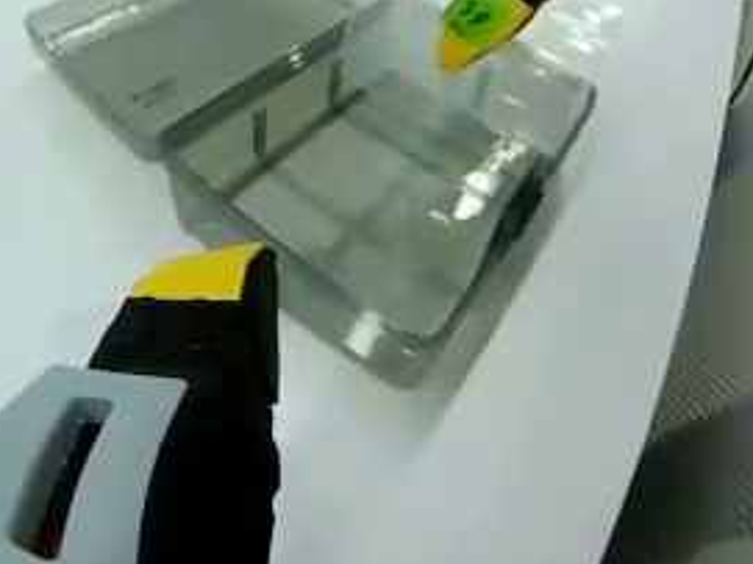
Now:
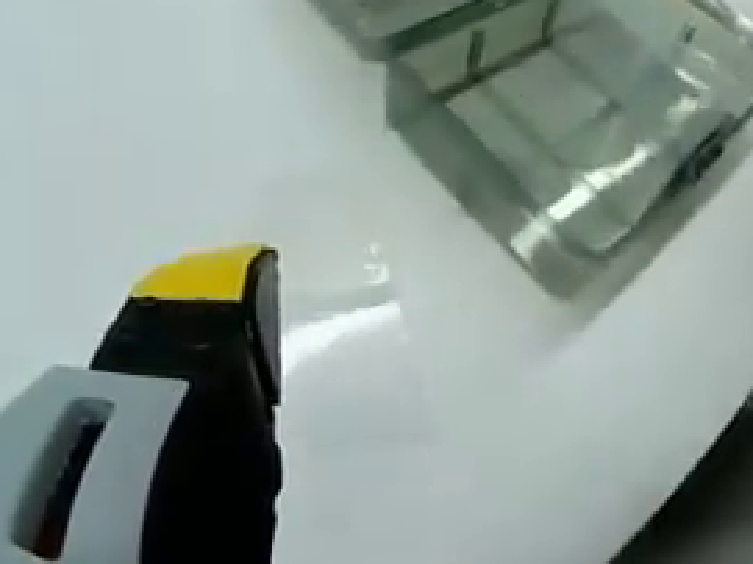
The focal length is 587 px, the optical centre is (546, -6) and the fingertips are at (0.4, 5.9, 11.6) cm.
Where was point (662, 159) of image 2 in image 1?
[483, 217]
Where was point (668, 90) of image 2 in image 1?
[474, 141]
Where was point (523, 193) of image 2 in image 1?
[336, 284]
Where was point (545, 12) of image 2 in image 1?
[329, 79]
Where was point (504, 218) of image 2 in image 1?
[326, 314]
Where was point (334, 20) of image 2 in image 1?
[111, 120]
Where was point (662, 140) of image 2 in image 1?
[479, 196]
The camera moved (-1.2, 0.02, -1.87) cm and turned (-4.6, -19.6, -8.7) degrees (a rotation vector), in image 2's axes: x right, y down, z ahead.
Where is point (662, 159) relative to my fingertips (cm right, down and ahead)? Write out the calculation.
In image 1: (483, 217)
Lens distortion: too large to triangulate
Depth ≈ 27.1 cm
Right of the camera ≈ 5.6 cm
Down from the camera ≈ 8.0 cm
Offset = (right, down, depth) − fingertips = (5.6, 8.0, 27.1) − (0.4, 5.9, 11.6) = (5.2, 2.1, 15.5) cm
Between the fingers? no
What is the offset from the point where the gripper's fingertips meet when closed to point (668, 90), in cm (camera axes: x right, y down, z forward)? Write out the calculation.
In image 1: (474, 141)
Lens distortion: too large to triangulate
Depth ≈ 30.9 cm
Right of the camera ≈ 6.6 cm
Down from the camera ≈ 5.2 cm
Offset = (right, down, depth) − fingertips = (6.6, 5.2, 30.9) − (0.4, 5.9, 11.6) = (6.2, -0.7, 19.3) cm
Between the fingers? no
